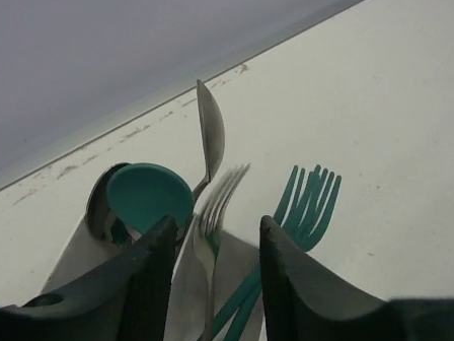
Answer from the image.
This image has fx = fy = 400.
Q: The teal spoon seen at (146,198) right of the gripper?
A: no
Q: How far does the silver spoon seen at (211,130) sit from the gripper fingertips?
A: about 6.0 cm
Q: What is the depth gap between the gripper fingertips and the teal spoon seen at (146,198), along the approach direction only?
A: about 3.8 cm
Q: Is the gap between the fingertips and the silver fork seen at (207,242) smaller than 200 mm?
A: yes
